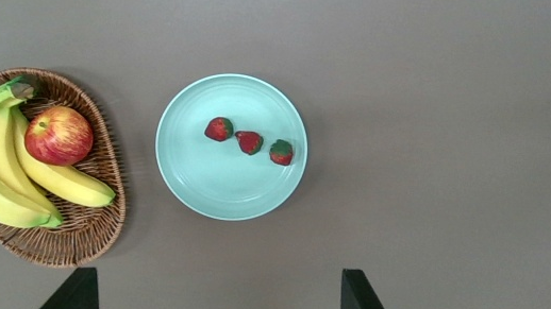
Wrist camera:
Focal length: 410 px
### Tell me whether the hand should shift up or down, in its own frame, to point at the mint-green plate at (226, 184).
down

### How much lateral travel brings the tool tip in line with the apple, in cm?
21.5 cm left

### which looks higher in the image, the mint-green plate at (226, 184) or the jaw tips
the mint-green plate at (226, 184)

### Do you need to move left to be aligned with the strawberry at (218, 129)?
yep

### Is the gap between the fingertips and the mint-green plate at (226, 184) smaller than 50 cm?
yep

